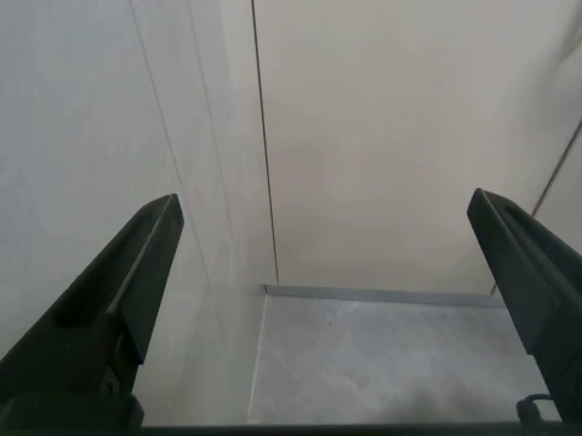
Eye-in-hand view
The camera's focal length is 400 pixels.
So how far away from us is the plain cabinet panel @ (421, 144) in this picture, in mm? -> It's about 511 millimeters away.
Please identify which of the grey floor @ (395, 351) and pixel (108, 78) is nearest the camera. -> pixel (108, 78)
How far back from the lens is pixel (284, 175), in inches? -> About 21.9 inches from the camera.
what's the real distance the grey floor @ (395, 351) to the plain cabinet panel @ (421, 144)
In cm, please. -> Looks like 42.7 centimeters.
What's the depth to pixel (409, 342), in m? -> Around 0.761 meters.
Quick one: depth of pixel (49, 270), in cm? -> I'd say 18.7 centimeters.
